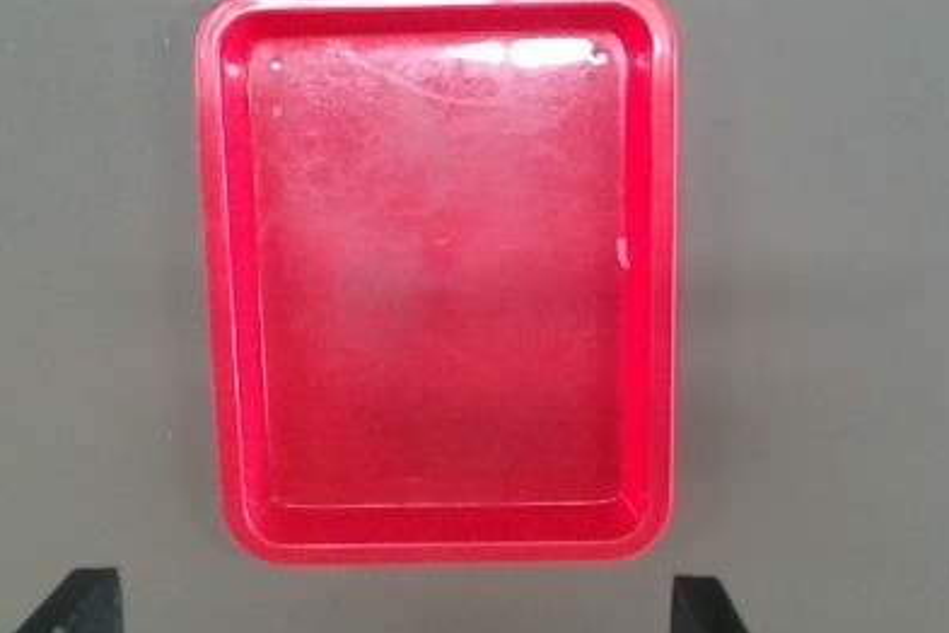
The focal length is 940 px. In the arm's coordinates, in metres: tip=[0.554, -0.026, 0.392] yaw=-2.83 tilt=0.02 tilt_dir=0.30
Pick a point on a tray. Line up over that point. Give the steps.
Tray: pixel (438, 165)
Going straight down, the gripper lands at: (458, 278)
Offset right in the picture ≈ -0.010 m
Offset up in the picture ≈ 0.067 m
Picture right, in the arm's axes = (cos(yaw), sin(yaw)) = (cos(-2.83), sin(-2.83)) = (-0.952, -0.307)
Picture up, in the arm's axes = (-sin(yaw), cos(yaw)) = (0.307, -0.952)
Move = offset right * picture right + offset up * picture up = -0.010 * (-0.952, -0.307) + 0.067 * (0.307, -0.952) = (0.030, -0.061) m
Target = tip + move = (0.554, -0.026) + (0.030, -0.061) = (0.584, -0.087) m
Length of the move = sqrt(0.030^2 + (-0.061)^2) = 0.068 m
Lined up to begin with (within 0.02 m)? 0.068 >= 0.02, so no
